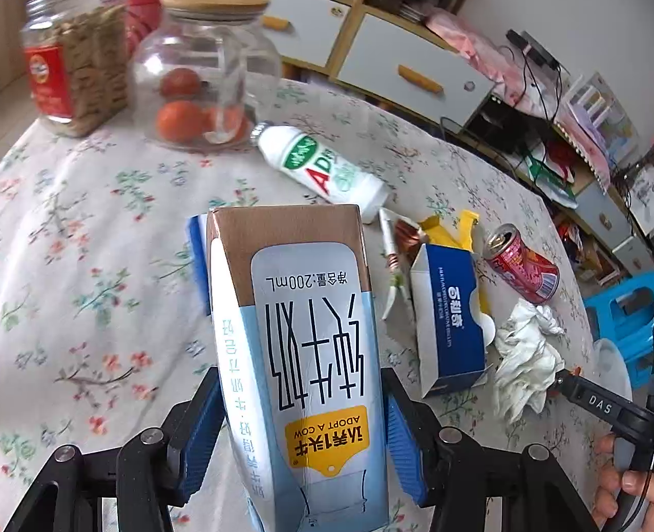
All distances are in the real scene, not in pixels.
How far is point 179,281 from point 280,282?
11.5 centimetres

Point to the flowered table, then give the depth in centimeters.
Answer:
[72, 266], 14.8 centimeters

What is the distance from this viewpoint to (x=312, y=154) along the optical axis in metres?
0.224

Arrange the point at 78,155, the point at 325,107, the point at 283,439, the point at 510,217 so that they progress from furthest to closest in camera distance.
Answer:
the point at 510,217
the point at 325,107
the point at 78,155
the point at 283,439

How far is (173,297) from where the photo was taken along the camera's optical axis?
0.543ft

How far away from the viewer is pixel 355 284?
0.093 meters

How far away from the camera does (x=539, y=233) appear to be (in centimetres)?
39.7

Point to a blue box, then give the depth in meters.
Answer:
[449,323], 0.194 meters

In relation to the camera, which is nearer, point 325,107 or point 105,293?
point 105,293

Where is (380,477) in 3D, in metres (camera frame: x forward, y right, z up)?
(0.087, 0.019, -0.070)

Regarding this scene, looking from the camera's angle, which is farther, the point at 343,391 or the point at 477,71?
the point at 477,71

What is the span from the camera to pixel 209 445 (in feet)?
0.250

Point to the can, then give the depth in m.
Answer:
[523, 269], 0.270 m

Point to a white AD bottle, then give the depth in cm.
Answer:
[323,169], 22.4 cm

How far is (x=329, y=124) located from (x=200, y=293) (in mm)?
235

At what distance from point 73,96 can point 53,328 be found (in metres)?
0.200

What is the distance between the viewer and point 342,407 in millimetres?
86

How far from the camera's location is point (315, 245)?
0.296 ft

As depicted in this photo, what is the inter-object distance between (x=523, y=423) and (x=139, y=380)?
29.7 centimetres

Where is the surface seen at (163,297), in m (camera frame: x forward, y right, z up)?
(0.163, -0.094, -0.017)

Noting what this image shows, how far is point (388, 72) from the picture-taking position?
66.4 cm
